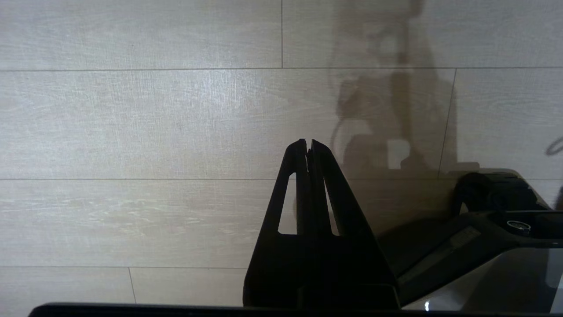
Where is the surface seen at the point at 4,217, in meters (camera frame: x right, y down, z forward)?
(-0.556, 0.115, 0.564)

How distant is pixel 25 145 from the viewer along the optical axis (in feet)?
1.70

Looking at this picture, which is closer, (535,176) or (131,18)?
(131,18)

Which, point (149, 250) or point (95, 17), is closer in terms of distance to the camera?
point (95, 17)

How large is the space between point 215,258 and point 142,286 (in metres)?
0.18

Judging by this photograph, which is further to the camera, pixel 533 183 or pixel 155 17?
pixel 533 183

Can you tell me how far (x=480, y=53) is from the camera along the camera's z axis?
1.510 ft

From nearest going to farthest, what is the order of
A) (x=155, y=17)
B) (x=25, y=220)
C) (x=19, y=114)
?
(x=155, y=17) → (x=19, y=114) → (x=25, y=220)

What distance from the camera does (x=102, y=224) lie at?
56.4cm

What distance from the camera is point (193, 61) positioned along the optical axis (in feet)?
1.54

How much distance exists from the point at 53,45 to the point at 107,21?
0.10 meters

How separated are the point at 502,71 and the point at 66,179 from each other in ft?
2.61

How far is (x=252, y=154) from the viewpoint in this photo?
0.52m

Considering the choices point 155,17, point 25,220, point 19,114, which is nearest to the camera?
point 155,17

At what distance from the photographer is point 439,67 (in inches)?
18.43

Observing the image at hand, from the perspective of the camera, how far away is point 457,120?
494 mm

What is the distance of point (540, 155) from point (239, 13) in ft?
1.89

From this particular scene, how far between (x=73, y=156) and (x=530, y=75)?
80.7cm

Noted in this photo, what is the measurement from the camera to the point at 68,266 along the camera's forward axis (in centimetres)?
59.4

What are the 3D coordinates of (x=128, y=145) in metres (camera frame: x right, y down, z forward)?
(-0.280, -0.026, 0.515)

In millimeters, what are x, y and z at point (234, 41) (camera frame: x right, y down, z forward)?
(-80, -192, 461)

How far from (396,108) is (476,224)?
22.7 cm

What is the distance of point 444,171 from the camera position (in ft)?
1.71
